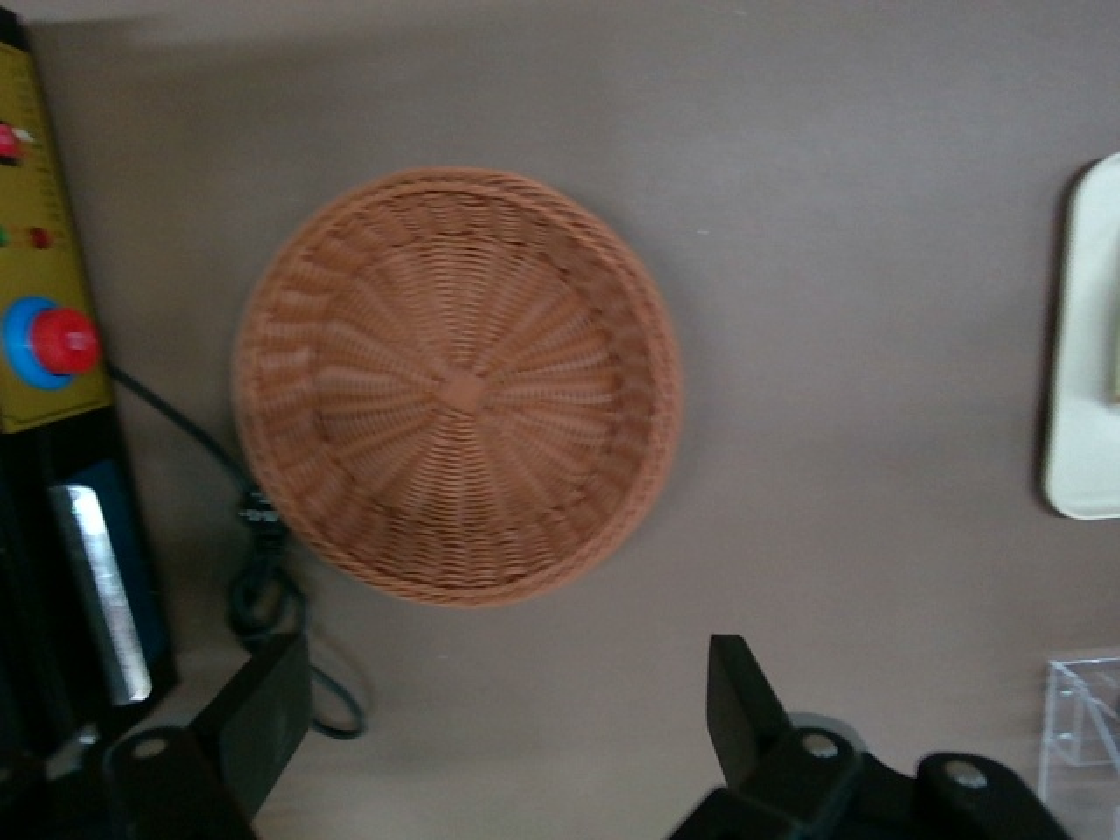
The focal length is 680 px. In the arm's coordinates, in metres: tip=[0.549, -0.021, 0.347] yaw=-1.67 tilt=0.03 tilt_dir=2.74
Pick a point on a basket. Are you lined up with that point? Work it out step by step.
Basket: at (457, 368)
Spot straight below the gripper: (549, 412)
Error right in the picture ≈ -0.065 m
Error up in the picture ≈ 0.034 m
Picture right, in the arm's axes = (cos(yaw), sin(yaw)) = (cos(-1.67), sin(-1.67)) = (-0.099, -0.995)
Picture up, in the arm's axes = (-sin(yaw), cos(yaw)) = (0.995, -0.099)
Move = error right * picture right + error up * picture up = -0.065 * (-0.099, -0.995) + 0.034 * (0.995, -0.099) = (0.040, 0.061) m
Target = tip + move = (0.549, -0.021) + (0.040, 0.061) = (0.589, 0.040) m
Distance to move = sqrt(0.040^2 + 0.061^2) = 0.073 m
Lined up (within 0.02 m)? 0.073 >= 0.02, so no
